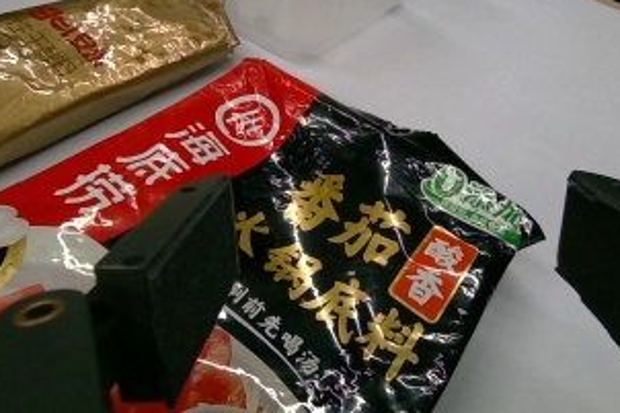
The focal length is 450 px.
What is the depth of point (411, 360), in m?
0.130
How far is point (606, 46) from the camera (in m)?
0.341
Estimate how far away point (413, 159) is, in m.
0.173
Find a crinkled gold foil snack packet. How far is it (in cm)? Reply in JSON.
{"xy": [33, 68], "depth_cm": 18.3}
